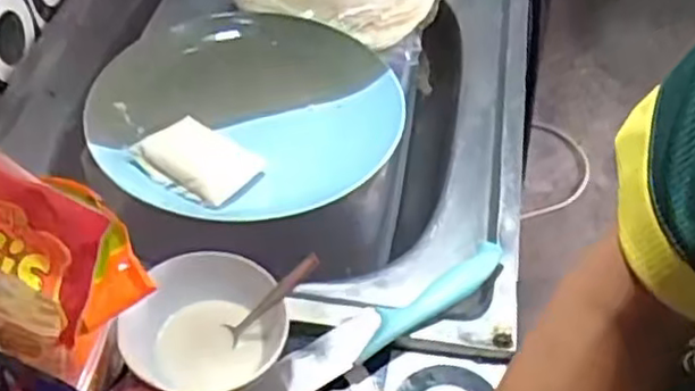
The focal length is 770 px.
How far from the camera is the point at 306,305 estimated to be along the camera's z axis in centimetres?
59.5

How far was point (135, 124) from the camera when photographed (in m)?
0.665

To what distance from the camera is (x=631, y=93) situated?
2.106m

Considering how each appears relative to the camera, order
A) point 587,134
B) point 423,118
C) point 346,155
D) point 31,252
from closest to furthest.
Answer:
point 31,252 → point 346,155 → point 423,118 → point 587,134

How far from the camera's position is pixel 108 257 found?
0.486m

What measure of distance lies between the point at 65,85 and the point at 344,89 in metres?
0.278

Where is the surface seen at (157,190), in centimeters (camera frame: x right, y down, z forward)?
(-15.2, -0.4, 61.8)

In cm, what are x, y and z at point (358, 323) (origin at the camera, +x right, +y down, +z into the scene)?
(0.8, 10.1, 59.9)

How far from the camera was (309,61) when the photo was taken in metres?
0.719

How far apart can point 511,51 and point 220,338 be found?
0.558 m

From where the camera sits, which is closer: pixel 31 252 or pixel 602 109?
pixel 31 252

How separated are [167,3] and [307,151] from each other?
0.208 metres

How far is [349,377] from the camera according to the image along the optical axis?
56.8cm

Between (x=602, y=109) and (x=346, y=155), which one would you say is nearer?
(x=346, y=155)

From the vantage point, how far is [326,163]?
64.1cm

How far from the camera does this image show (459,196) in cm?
69.1

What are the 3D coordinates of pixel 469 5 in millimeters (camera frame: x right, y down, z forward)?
(136, -211, 867)

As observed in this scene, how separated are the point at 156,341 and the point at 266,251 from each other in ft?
0.434

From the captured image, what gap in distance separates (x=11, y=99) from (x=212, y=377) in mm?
353

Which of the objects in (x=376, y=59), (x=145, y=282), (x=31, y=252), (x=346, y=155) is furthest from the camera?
(x=376, y=59)

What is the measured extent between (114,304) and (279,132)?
0.245 metres

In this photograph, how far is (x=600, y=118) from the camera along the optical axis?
77.89 inches

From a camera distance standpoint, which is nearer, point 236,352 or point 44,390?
point 44,390
